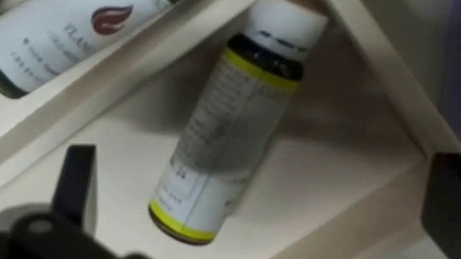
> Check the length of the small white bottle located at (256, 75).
Roughly 3.0 in
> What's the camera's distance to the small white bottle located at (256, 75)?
Roughly 6.6 in
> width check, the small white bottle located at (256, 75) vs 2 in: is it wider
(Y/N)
N
